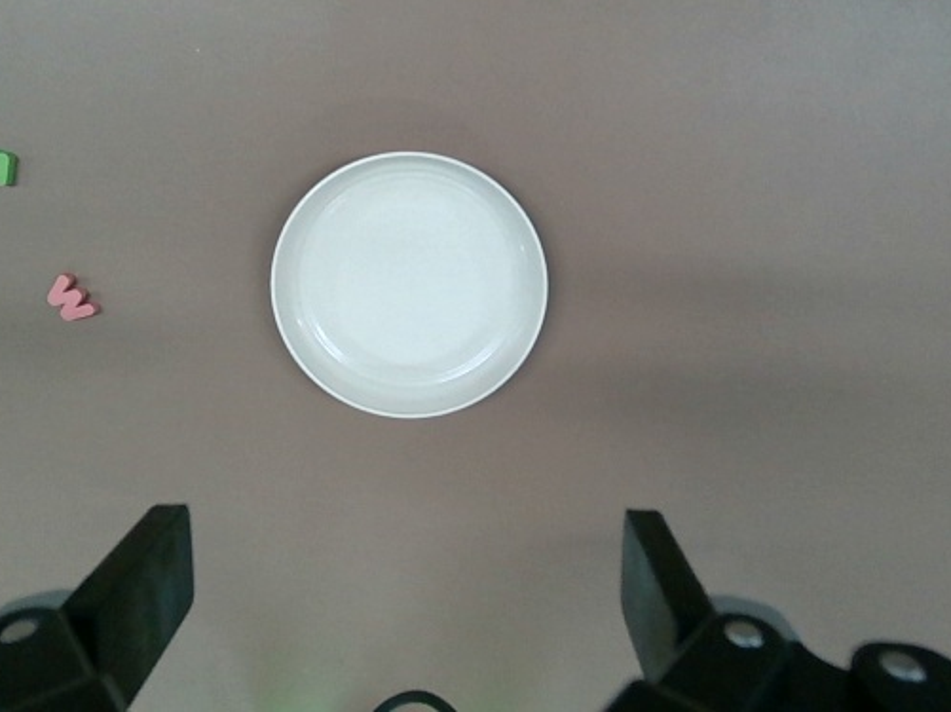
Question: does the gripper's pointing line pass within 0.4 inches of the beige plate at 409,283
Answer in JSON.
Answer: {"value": false}

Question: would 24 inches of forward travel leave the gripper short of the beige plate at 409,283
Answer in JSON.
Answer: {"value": false}

